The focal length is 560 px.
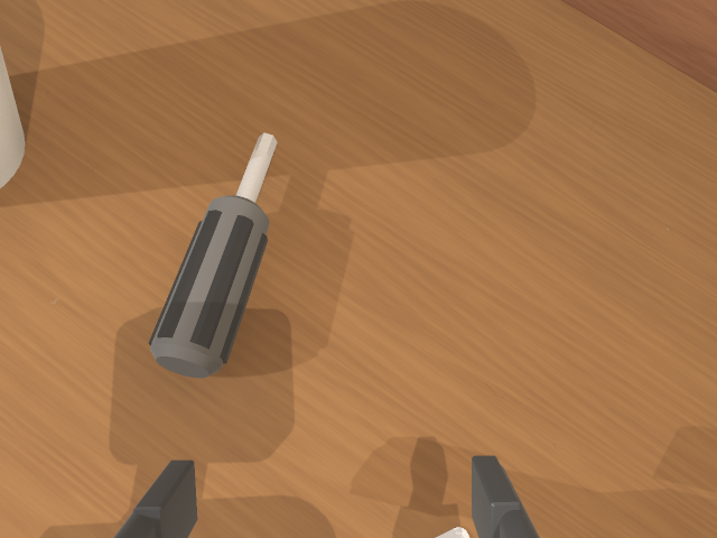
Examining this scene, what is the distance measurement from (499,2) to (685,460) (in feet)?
0.844

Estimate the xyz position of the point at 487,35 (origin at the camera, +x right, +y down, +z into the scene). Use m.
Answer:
(0.072, -0.129, 0.311)

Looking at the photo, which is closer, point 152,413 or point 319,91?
point 152,413

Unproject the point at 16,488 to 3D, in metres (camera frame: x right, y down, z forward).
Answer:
(-0.101, 0.065, 0.166)

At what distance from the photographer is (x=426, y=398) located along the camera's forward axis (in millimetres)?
205

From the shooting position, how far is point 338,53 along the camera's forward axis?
28.0 cm

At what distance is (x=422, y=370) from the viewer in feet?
0.689

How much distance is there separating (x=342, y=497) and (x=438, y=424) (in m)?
0.043

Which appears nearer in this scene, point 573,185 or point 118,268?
point 118,268

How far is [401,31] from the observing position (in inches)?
11.70

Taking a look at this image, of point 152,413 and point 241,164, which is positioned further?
point 241,164

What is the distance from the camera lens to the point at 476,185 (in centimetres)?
25.8

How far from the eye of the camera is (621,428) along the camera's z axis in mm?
216

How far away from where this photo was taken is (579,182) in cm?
27.2

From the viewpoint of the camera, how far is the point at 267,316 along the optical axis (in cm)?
20.7

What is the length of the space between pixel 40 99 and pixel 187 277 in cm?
11.5

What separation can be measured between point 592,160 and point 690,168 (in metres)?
0.058
